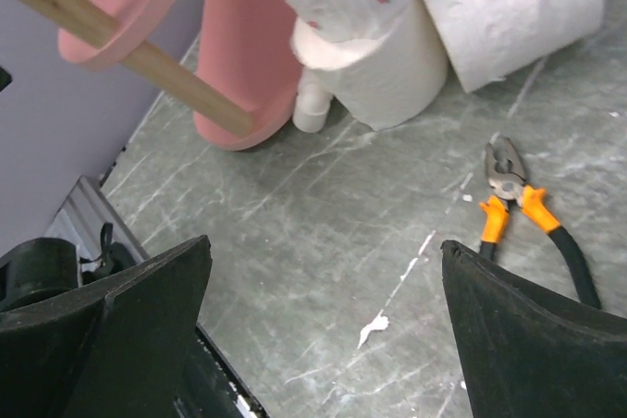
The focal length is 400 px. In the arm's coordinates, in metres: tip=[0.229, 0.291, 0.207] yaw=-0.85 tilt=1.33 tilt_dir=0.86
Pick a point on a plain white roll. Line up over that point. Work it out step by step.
Plain white roll: at (381, 74)
Spot straight below the gripper: (464, 313)
Error right in the picture: about -0.023 m
Error up in the picture: about 0.183 m
Picture right, in the arm's axes = (cos(yaw), sin(yaw)) = (cos(-0.85), sin(-0.85)) = (0.660, -0.751)
Picture up, in the arm's axes = (-sin(yaw), cos(yaw)) = (0.751, 0.660)
Move = error right * picture right + error up * picture up = -0.023 * (0.660, -0.751) + 0.183 * (0.751, 0.660) = (0.122, 0.138) m
Goal = tip + move = (0.229, 0.291) + (0.122, 0.138) = (0.351, 0.429) m
Length of the move = sqrt(0.122^2 + 0.138^2) = 0.184 m
Lined up before moving (within 0.02 m)? 0.184 >= 0.02, so no
